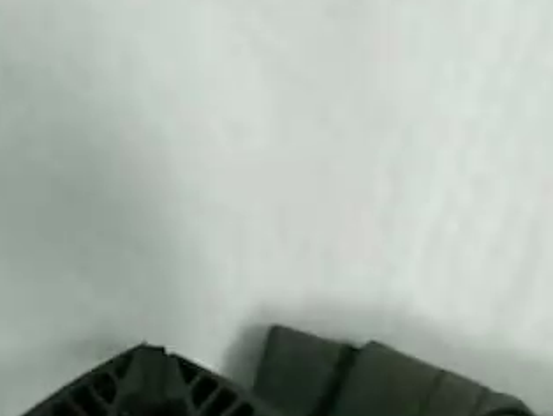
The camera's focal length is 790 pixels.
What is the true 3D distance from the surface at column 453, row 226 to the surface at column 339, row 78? Close to 2.9 centimetres.
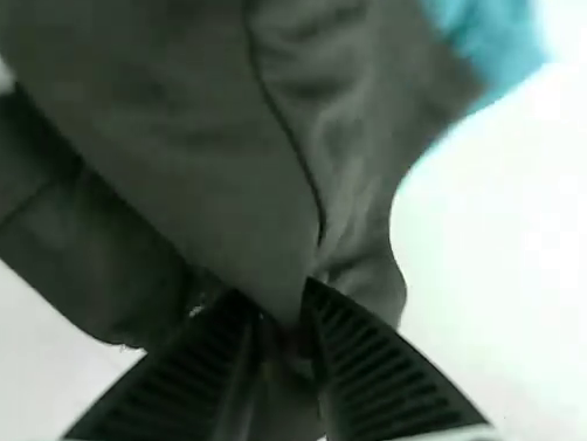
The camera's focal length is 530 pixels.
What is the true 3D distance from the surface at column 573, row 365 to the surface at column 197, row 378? Close to 17.2 centimetres.
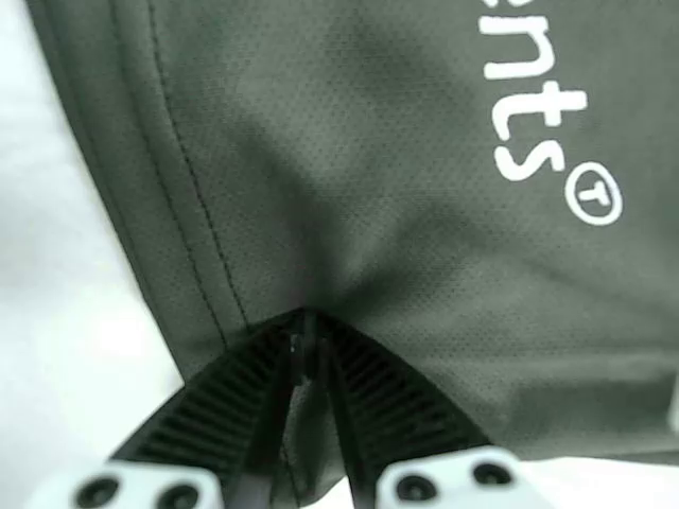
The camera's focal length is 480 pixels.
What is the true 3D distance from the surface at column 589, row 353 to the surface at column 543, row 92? Close to 7.1 centimetres.
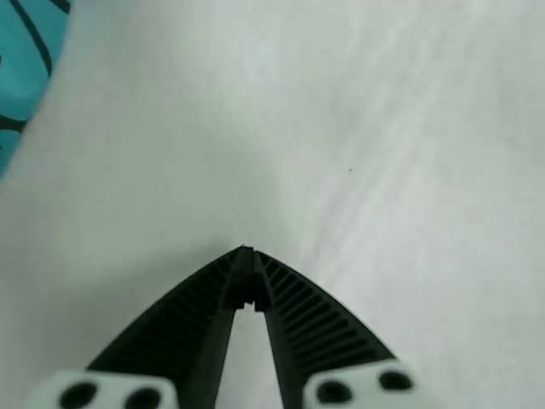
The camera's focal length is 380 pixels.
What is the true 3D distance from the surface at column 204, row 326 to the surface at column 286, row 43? Close to 9.2 centimetres.
